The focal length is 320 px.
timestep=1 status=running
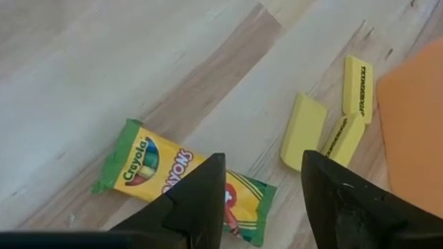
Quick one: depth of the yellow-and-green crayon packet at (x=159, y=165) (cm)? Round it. 17cm
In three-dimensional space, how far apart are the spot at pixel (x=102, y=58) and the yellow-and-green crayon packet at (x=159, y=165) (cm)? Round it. 7cm
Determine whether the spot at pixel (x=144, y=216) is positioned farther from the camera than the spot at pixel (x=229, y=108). No
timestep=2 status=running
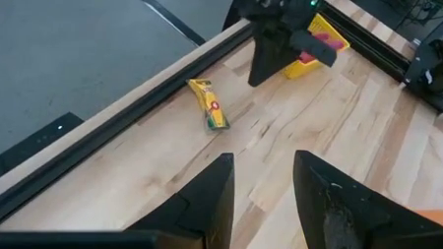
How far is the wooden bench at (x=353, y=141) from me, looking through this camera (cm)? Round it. 56cm
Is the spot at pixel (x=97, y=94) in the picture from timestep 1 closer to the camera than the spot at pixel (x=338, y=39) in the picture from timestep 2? Yes
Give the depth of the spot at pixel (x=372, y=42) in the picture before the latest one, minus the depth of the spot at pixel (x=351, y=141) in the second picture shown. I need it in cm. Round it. -29cm
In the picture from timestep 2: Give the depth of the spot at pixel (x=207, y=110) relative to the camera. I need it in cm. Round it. 49cm
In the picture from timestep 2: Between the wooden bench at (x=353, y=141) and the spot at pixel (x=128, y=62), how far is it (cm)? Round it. 135cm
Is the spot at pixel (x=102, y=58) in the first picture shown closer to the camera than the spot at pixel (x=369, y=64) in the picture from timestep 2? Yes
